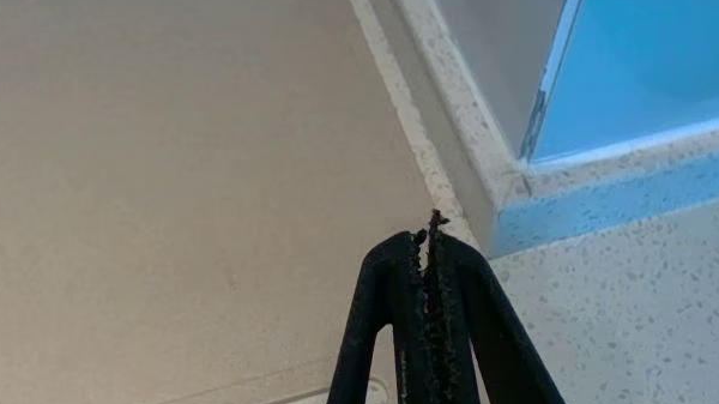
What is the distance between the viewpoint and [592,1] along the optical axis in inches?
10.13

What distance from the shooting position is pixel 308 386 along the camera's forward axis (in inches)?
12.34

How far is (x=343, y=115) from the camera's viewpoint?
395 millimetres

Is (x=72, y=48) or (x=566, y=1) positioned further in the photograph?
(x=72, y=48)

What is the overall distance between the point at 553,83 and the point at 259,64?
17.8cm

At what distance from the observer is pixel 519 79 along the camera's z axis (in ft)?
1.001

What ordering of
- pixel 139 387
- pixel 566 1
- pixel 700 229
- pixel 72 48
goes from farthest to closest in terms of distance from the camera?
pixel 72 48
pixel 700 229
pixel 139 387
pixel 566 1

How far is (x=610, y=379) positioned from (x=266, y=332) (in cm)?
14.7

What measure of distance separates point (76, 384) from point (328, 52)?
0.700ft

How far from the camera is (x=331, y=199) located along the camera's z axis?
14.40 inches

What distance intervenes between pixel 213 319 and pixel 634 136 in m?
0.196

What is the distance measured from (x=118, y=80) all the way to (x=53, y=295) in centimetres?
12.5

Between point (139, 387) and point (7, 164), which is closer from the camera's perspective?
point (139, 387)

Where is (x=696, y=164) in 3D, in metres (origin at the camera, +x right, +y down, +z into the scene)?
(0.146, -0.016, 0.341)

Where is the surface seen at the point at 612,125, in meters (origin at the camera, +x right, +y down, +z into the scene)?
(0.103, -0.031, 0.322)

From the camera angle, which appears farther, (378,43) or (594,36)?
(378,43)

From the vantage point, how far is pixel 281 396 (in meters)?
0.311

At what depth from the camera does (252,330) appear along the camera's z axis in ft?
1.073

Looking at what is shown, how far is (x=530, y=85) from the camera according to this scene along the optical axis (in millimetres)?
297

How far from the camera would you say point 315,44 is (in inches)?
16.63

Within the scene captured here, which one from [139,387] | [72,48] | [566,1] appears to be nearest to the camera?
[566,1]

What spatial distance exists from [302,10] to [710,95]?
0.216 m

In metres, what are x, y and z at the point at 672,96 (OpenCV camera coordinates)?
(0.126, -0.042, 0.318)
